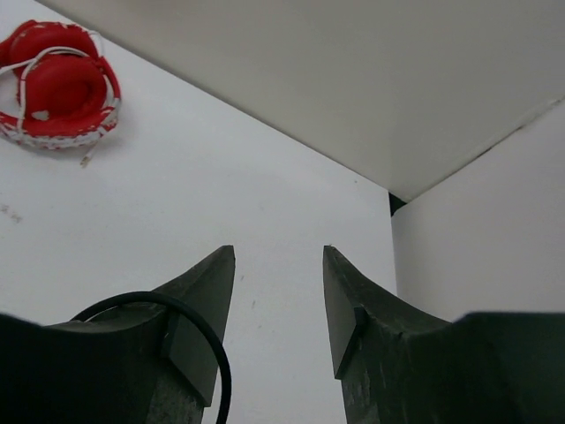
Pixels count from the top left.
(1) Roughly how much farther back than pixel (263, 395) is pixel (190, 117)? I need it in centimetres.
Solution: 13.3
(2) Straight-line distance, pixel (263, 395) to pixel (326, 53)? I need it in centimetres.
Solution: 46.2
(3) Estimate how far from the lens pixel (164, 407) is. I need it in centimetres.
Solution: 7.5
(4) Is pixel (326, 53) nearer to the camera than pixel (246, 360), or the other way round?
Solution: pixel (246, 360)
(5) How much distance separates the camera from pixel (433, 238)? I need it in centimetres.
Solution: 65.4
(6) For the log: distance between pixel (190, 117) and pixel (433, 238)? I need it in centimetres.
Solution: 48.4
(7) Judging from the image, how far is pixel (172, 314) from pixel (164, 407)? I need it in centimetres.
Solution: 2.0
